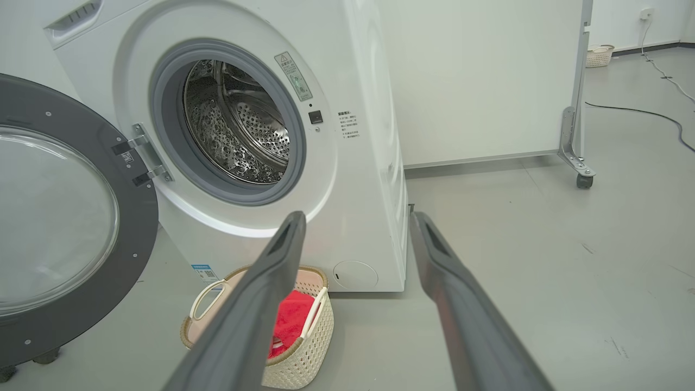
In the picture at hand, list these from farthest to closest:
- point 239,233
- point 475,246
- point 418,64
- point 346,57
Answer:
point 418,64 → point 475,246 → point 239,233 → point 346,57

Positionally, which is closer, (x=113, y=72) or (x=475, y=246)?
(x=113, y=72)

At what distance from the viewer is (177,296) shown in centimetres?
78.9

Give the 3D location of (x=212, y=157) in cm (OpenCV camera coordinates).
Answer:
(-30.4, -8.9, 60.7)

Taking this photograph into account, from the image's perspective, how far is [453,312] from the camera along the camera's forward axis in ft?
0.221

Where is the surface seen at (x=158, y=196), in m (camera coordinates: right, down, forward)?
(-0.409, 0.000, 0.577)

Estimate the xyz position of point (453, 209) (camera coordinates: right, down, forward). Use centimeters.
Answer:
(34.2, 4.4, 86.1)

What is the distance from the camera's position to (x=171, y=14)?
1.260 feet

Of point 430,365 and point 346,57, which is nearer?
point 346,57

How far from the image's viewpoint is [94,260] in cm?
43.4

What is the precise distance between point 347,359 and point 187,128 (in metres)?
0.565

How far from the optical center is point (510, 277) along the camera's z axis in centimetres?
58.6

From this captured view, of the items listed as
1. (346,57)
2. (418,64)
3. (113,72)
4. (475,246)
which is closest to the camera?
(346,57)

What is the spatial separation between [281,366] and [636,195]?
38.68 inches

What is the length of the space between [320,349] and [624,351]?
1.662 ft

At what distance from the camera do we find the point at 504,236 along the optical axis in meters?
0.703

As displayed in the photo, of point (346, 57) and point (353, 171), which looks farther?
point (353, 171)

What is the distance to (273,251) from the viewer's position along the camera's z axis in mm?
84

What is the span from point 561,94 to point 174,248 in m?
1.455

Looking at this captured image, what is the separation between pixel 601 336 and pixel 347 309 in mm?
470

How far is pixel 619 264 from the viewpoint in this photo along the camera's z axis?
546mm

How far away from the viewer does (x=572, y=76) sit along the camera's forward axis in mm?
772

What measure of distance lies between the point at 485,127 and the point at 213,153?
0.848 meters
